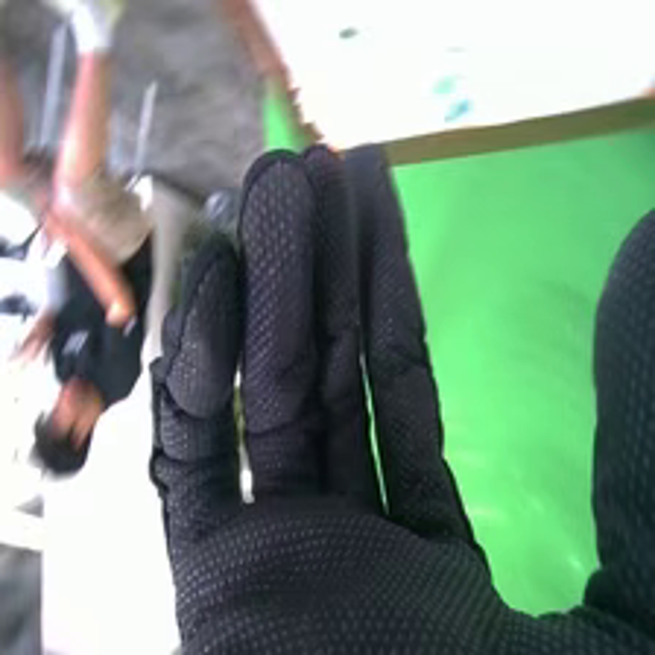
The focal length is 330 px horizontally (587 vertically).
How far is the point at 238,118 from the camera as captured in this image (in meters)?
2.21

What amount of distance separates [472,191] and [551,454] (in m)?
0.56

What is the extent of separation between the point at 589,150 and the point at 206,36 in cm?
168.2

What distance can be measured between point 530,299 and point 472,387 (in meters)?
0.25

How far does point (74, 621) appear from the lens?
281.9 centimetres

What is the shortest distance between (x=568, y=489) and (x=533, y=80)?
1.08 meters

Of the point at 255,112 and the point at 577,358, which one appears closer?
the point at 577,358

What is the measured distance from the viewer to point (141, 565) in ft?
9.01

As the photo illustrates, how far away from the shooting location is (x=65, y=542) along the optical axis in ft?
9.34

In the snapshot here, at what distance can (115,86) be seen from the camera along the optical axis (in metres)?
1.93

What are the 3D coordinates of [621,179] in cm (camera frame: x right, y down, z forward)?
(92.9, -26.2, 104.6)

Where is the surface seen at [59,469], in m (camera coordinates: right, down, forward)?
(-1.305, 0.391, 1.578)

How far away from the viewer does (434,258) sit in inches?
46.50

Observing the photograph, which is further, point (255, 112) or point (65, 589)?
point (65, 589)

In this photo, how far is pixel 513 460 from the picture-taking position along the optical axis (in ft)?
3.66

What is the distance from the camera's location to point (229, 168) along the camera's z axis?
8.872ft

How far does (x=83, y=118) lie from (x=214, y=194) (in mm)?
1681

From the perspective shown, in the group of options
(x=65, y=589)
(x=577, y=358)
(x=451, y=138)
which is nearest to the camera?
(x=451, y=138)

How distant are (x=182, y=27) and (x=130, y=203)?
1.827 feet

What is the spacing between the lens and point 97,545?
9.191 ft

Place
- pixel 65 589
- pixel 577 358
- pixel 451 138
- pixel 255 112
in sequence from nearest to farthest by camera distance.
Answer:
pixel 451 138 < pixel 577 358 < pixel 255 112 < pixel 65 589

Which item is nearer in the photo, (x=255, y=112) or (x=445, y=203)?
(x=445, y=203)

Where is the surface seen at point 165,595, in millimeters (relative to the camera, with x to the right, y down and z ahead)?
(-1380, 1267, 2734)
